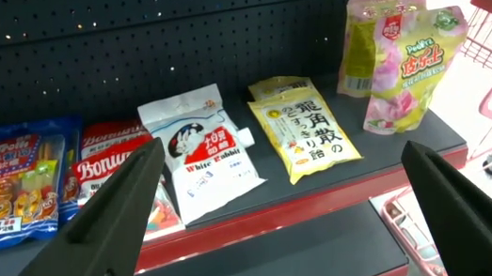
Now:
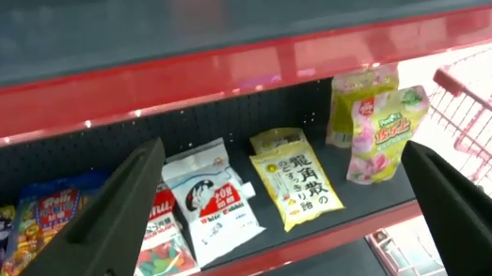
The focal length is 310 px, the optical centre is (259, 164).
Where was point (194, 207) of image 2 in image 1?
[178, 153]
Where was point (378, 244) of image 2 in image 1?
[393, 220]
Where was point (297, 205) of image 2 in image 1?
[306, 153]
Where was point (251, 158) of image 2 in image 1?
[249, 104]
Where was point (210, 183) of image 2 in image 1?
[199, 127]
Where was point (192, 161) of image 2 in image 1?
[178, 103]
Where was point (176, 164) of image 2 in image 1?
[157, 104]
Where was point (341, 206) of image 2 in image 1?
[357, 155]
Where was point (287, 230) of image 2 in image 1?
[293, 182]
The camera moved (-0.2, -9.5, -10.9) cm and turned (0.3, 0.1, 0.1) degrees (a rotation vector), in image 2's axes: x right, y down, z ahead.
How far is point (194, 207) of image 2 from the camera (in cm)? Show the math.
In image 1: (178, 153)
Lens distortion: small
Without the rotation = (178, 153) rotated by (-0.3, -0.1, -0.1) degrees = (177, 155)
Shift in y = 155 - 207 = -52 px
Pixels from centre = 155 - 164 = -9 px
Depth = (focal length * move down - pixels from centre * move ahead) / shift = (310 * (-9.5) - (-9) * (-10.9)) / (-52) = (-2945 - 98.1) / (-52) = -3043.1 / (-52) = 58.5 cm
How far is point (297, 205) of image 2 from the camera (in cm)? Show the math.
In image 1: (306, 153)
Lens distortion: small
Without the rotation = (306, 153) rotated by (-0.3, -0.1, -0.1) degrees = (305, 155)
Shift in y = 155 - 205 = -50 px
Pixels from centre = 155 - 164 = -9 px
Depth = (focal length * move down - pixels from centre * move ahead) / shift = (310 * (-9.5) - (-9) * (-10.9)) / (-50) = (-2945 - 98.1) / (-50) = -3043.1 / (-50) = 60.9 cm
